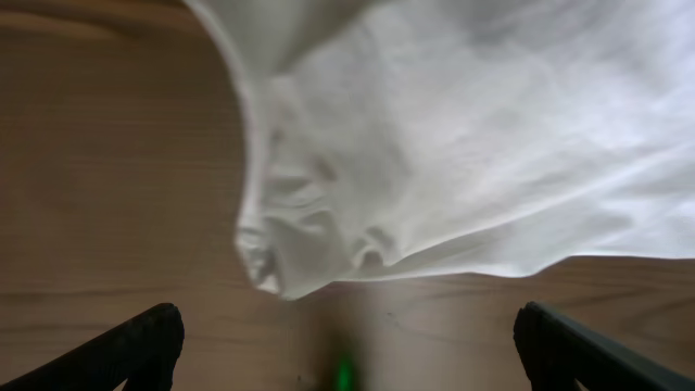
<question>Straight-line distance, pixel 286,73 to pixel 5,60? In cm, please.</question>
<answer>About 14.6 centimetres.</answer>
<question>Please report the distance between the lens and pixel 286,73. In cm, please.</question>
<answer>Roughly 18.6 centimetres.</answer>
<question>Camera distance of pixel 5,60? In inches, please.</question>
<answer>About 7.2 inches from the camera.</answer>
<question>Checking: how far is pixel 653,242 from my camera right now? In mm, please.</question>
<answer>About 246 millimetres.</answer>
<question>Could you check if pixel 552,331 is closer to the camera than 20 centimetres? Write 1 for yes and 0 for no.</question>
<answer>1</answer>
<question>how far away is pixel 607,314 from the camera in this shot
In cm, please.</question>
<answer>29.2 centimetres or so.</answer>
